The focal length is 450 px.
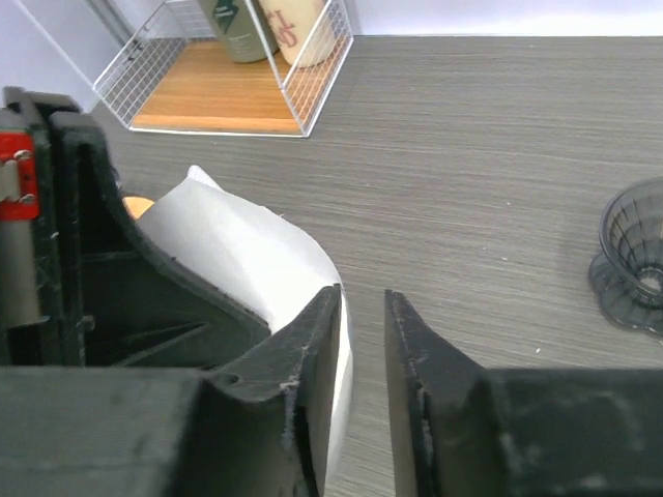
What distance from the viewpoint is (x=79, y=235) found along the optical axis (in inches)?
4.88

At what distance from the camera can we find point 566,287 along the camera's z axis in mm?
377

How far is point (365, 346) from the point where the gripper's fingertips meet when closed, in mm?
269

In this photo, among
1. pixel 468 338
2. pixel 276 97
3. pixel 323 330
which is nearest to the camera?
pixel 323 330

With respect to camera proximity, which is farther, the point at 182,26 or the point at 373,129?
the point at 182,26

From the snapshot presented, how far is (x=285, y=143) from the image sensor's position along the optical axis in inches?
23.01

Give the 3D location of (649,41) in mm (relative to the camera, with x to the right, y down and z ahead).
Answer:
(373, -243, 492)

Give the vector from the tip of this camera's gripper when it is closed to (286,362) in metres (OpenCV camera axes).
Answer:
(-0.018, 0.004, -0.064)

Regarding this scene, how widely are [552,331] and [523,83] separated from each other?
313mm

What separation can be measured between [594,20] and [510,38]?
0.328 feet

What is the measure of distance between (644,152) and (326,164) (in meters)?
0.34

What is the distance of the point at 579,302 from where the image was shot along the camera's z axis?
367mm

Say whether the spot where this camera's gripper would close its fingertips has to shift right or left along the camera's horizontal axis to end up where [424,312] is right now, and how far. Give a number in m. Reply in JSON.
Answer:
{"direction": "right", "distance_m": 0.076}

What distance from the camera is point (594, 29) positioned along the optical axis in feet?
1.73

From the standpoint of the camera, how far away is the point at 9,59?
0.72m

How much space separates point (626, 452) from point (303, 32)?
63.5cm

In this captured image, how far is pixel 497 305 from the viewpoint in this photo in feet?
1.27

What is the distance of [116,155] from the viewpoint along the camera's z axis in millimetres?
679

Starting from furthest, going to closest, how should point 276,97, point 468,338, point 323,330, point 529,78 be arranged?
point 276,97 → point 529,78 → point 468,338 → point 323,330

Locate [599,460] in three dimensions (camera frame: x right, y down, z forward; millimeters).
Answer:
(18, 14, 29)

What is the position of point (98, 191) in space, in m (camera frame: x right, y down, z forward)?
(-0.062, -0.015, 0.126)

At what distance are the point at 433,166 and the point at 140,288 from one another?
0.40 meters

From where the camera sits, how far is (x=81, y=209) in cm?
12.6

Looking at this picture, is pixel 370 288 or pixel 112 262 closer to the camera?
pixel 112 262

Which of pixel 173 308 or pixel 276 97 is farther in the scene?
pixel 276 97

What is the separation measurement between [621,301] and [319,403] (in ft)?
1.15

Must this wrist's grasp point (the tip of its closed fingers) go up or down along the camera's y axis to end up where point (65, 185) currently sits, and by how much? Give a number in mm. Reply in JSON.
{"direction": "up", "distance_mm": 33}
